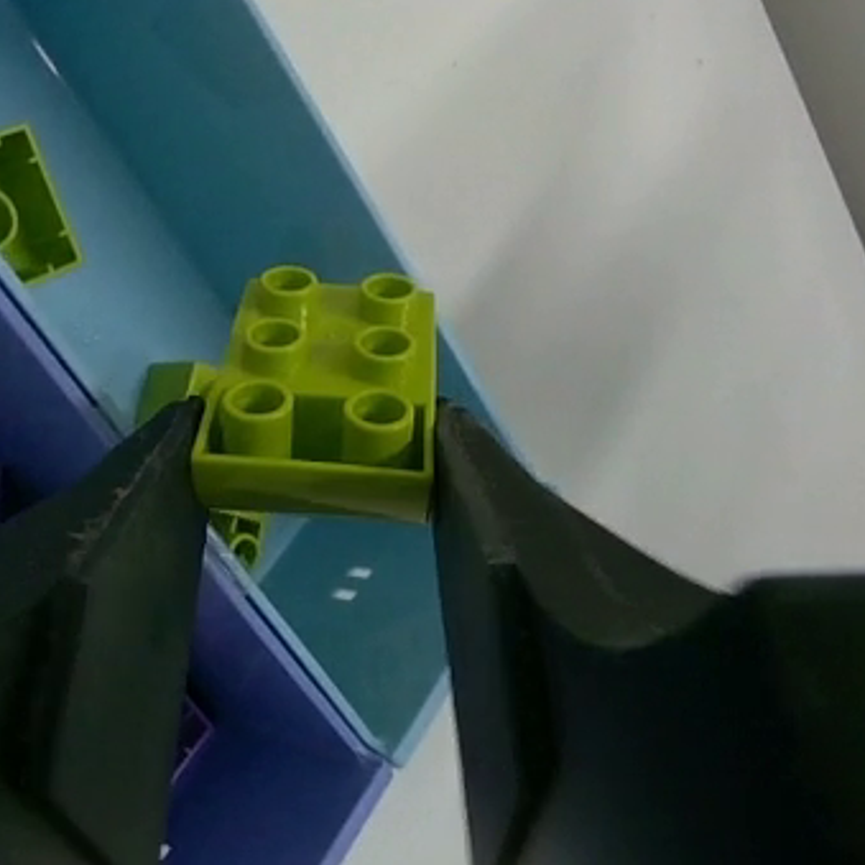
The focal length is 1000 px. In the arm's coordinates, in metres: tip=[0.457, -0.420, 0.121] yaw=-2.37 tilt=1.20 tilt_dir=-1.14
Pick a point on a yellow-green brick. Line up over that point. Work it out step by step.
Yellow-green brick: pixel (322, 404)
Where the gripper would land: (316, 423)
Offset right in the image ≈ -0.005 m
Offset up in the image ≈ 0.002 m
Image right, in the arm's axes = (cos(yaw), sin(yaw)) = (cos(-2.37), sin(-2.37)) = (-0.717, -0.697)
Image up, in the arm's axes = (-sin(yaw), cos(yaw)) = (0.697, -0.717)
Move = offset right × image right + offset up × image up = -0.005 × (-0.717, -0.697) + 0.002 × (0.697, -0.717) = (0.005, 0.002) m
New position = tip + move = (0.457, -0.420) + (0.005, 0.002) = (0.462, -0.418) m
Length of the move = √(0.005² + 0.002²) = 0.005 m
Lined up before the move (within 0.02 m)? 0.005 < 0.02, so yes
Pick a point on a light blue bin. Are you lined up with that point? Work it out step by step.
Light blue bin: pixel (304, 121)
Where the gripper would land: (316, 423)
Offset right in the image ≈ 0.022 m
Offset up in the image ≈ 0.063 m
Image right, in the arm's axes = (cos(yaw), sin(yaw)) = (cos(-2.37), sin(-2.37)) = (-0.717, -0.697)
Image up, in the arm's axes = (-sin(yaw), cos(yaw)) = (0.697, -0.717)
Move = offset right × image right + offset up × image up = 0.022 × (-0.717, -0.697) + 0.063 × (0.697, -0.717) = (0.028, -0.061) m
New position = tip + move = (0.457, -0.420) + (0.028, -0.061) = (0.485, -0.481) m
Length of the move = √(0.028² + (-0.061)²) = 0.067 m
Lined up (within 0.02 m)? 0.067 ≥ 0.02, so no
